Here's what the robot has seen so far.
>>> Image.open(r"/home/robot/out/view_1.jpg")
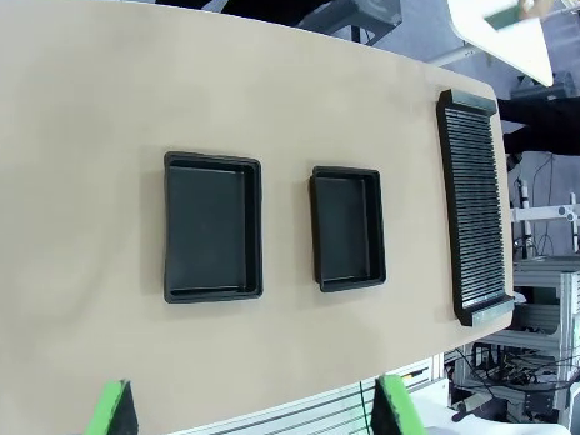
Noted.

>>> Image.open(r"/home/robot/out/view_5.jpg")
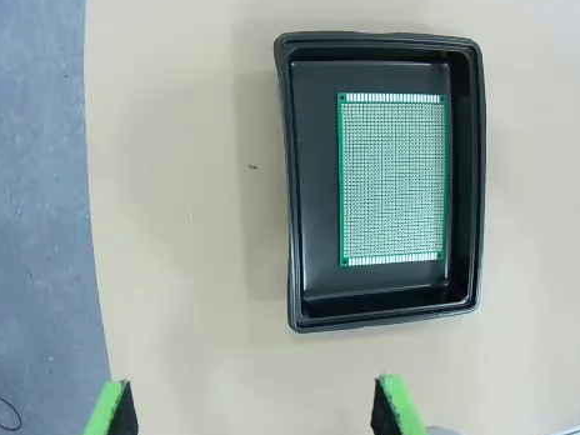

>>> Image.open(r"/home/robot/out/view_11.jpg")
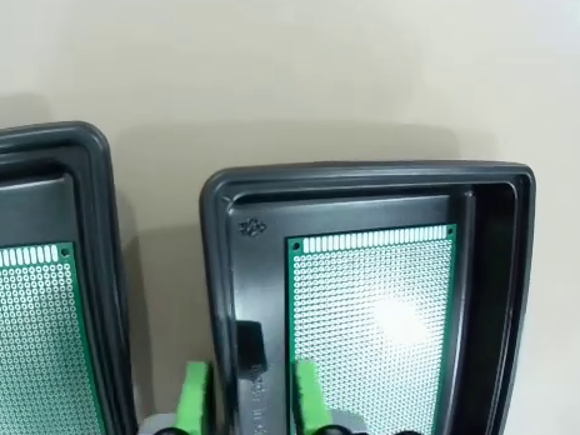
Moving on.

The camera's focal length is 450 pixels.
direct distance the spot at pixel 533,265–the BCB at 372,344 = 11.1 cm.
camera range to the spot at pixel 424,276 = 18.5 cm.
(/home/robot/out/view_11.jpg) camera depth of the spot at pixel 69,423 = 14.5 cm.
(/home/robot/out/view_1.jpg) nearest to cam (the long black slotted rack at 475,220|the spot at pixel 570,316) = The long black slotted rack at 475,220.
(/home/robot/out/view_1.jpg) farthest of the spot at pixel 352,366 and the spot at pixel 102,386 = The spot at pixel 352,366.
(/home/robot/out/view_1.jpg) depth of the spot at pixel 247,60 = 65.0 cm.
